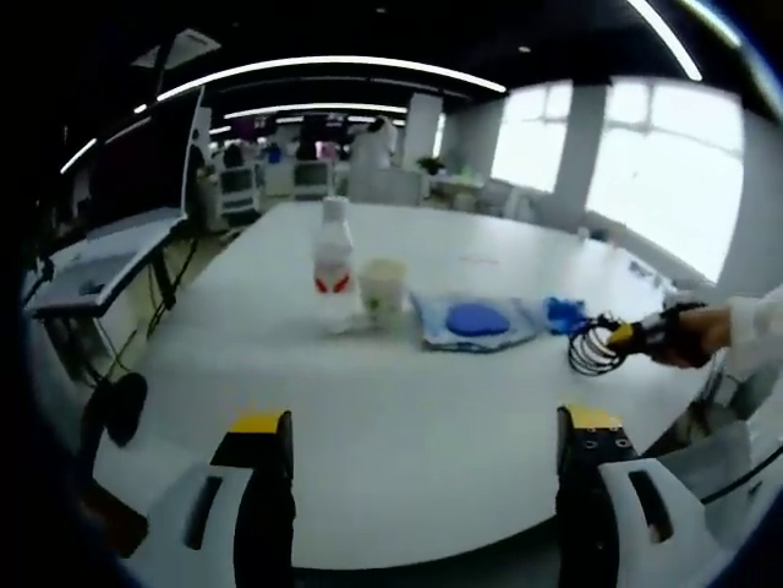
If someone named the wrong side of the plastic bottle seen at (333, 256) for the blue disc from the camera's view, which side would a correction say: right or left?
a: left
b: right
b
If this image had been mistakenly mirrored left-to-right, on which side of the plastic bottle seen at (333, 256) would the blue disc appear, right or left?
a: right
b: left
b
